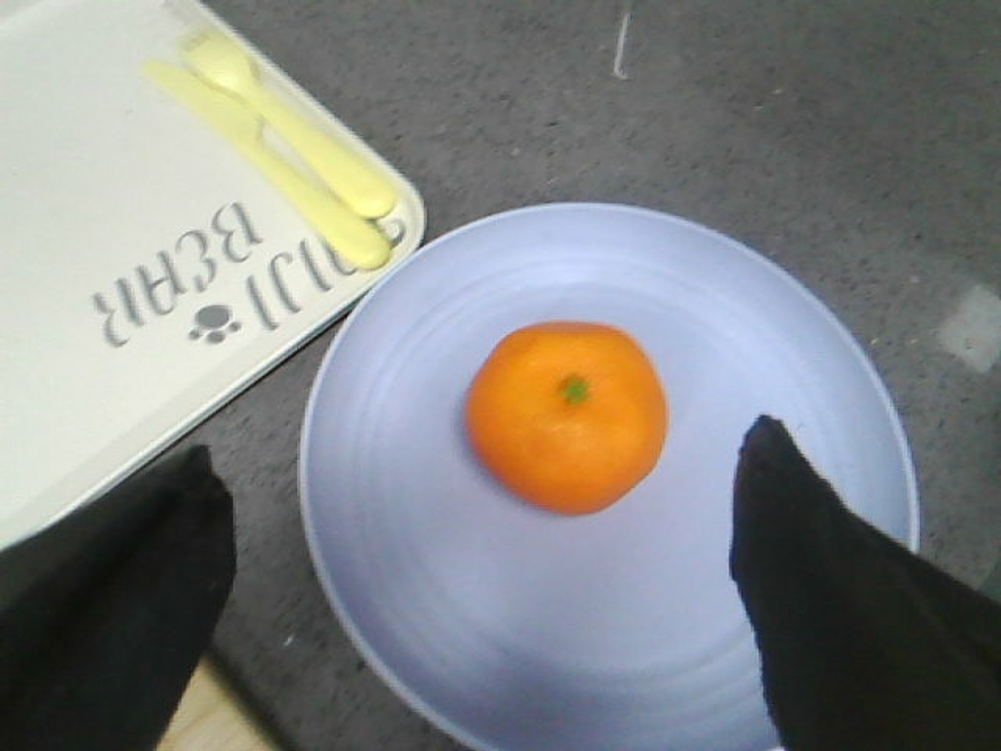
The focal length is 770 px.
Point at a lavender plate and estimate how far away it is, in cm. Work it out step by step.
Location: (409, 579)
Edges: (299, 477), (915, 477)
Apparent size = 915 − 299 = 616 px
True size ≈ 22.1 cm
Depth = focal length × true size ÷ apparent size = 770 × 22.1 ÷ 616 = 27.6 cm
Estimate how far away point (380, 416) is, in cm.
30.4
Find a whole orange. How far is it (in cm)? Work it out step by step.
Location: (566, 415)
Edges: (465, 418), (668, 418)
Apparent size = 668 − 465 = 203 px
True size ≈ 7.2 cm
Depth = focal length × true size ÷ apparent size = 770 × 7.2 ÷ 203 = 27.3 cm
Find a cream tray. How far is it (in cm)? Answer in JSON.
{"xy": [93, 204], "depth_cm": 35.5}
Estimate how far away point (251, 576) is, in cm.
28.8
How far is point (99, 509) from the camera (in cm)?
8.2
